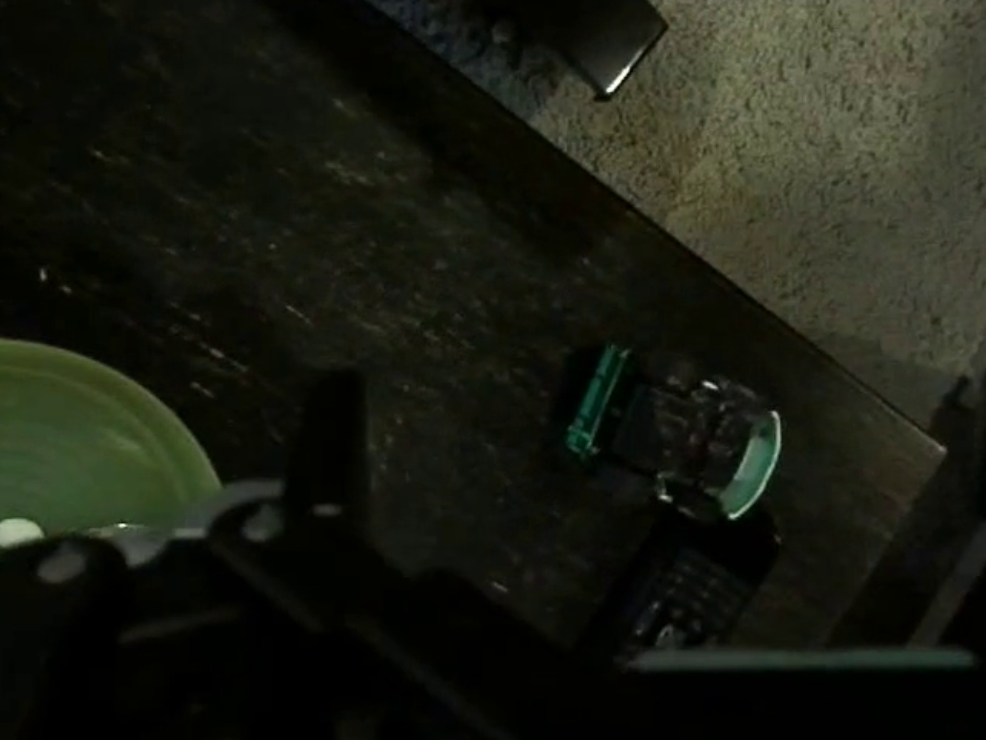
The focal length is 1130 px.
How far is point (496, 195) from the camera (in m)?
0.482
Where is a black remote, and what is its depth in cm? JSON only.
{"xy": [699, 565], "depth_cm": 51.7}
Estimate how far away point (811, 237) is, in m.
0.972
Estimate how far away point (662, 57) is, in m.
0.917
